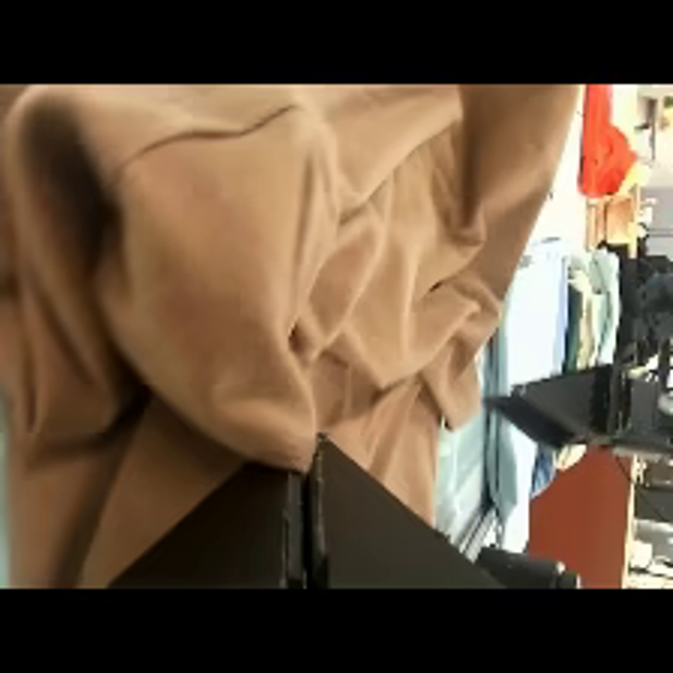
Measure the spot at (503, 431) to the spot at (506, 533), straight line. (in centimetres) 13.1 centimetres
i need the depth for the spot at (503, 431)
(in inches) 28.0 inches
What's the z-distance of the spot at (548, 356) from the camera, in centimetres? 94.9 centimetres
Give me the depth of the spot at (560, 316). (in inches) 39.7 inches
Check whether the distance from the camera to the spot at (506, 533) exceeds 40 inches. no
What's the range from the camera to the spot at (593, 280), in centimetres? 129.7 centimetres
